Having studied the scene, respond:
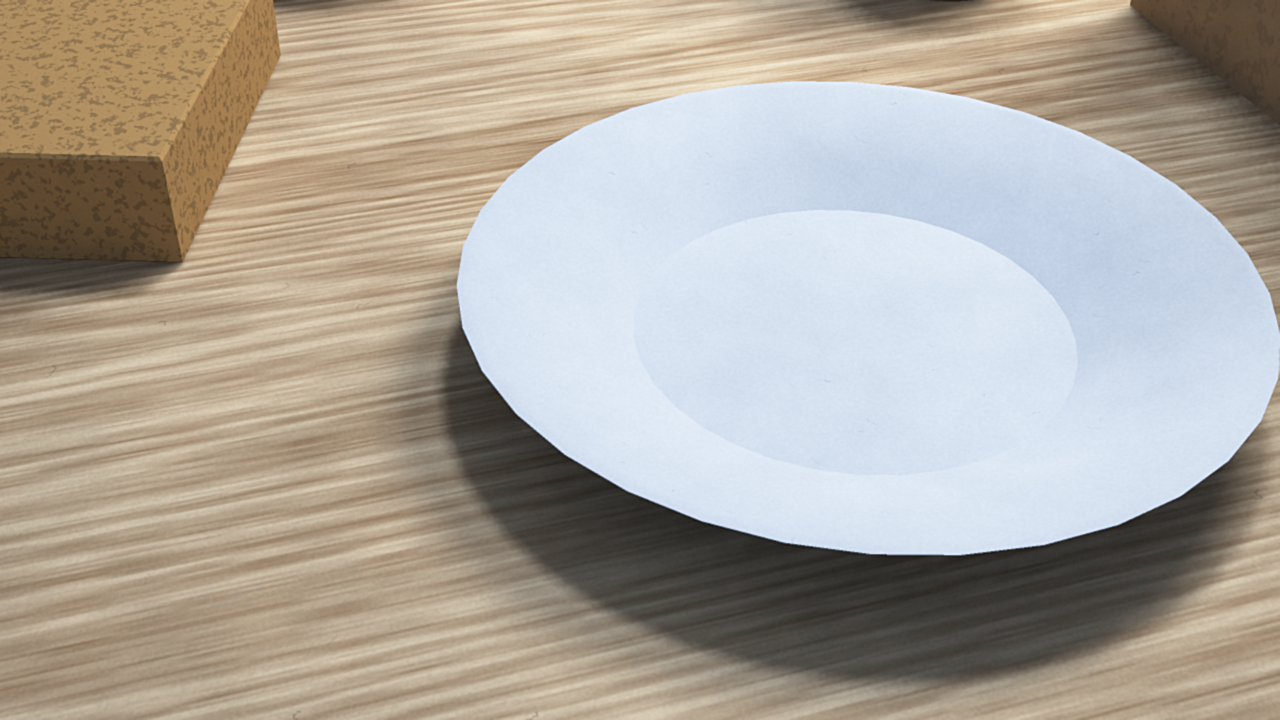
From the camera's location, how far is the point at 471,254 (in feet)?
1.065

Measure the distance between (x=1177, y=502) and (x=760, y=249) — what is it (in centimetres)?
11.0

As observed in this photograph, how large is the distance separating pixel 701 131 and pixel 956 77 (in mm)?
96

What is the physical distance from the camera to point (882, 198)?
14.55 inches

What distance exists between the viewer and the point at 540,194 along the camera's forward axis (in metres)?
0.348

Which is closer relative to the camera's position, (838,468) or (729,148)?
(838,468)

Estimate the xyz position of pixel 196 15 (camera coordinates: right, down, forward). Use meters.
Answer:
(-0.114, -0.088, 0.394)

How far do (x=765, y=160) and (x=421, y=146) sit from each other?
91 millimetres

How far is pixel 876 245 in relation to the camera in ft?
1.170

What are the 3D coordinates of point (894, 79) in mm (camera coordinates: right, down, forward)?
(71, -79, 431)

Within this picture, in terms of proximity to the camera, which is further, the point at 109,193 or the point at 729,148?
the point at 729,148

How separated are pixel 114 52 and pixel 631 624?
20.7 cm

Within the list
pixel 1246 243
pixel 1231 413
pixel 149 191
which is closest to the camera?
pixel 1231 413

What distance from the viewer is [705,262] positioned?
1.150 feet

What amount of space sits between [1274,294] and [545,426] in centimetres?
17.8

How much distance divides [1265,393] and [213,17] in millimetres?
267

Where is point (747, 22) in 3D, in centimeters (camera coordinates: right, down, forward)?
(3.2, -10.1, 45.9)

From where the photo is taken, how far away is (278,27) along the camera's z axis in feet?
1.484

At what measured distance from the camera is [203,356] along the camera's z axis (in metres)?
0.327

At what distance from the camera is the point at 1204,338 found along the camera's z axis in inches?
12.27

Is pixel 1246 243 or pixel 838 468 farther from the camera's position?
pixel 1246 243

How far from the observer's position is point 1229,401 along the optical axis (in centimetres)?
29.1

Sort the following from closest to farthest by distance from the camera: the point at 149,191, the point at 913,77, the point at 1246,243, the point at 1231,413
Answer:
the point at 1231,413
the point at 149,191
the point at 1246,243
the point at 913,77
